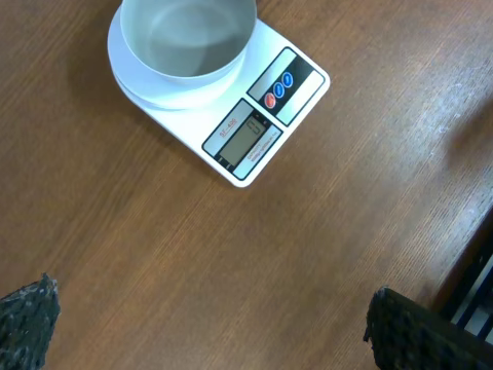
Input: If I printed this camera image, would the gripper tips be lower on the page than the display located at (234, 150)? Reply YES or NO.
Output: YES
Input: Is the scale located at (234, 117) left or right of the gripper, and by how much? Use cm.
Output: Right by 1.7 centimeters
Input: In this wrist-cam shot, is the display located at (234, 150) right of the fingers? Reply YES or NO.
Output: YES
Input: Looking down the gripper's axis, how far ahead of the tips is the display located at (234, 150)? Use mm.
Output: Approx. 249 millimeters
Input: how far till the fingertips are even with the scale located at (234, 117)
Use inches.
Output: Approx. 10.5 inches
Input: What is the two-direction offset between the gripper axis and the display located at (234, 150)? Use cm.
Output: Right by 1.7 centimeters, then down by 4.5 centimeters
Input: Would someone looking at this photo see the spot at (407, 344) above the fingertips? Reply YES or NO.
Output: NO
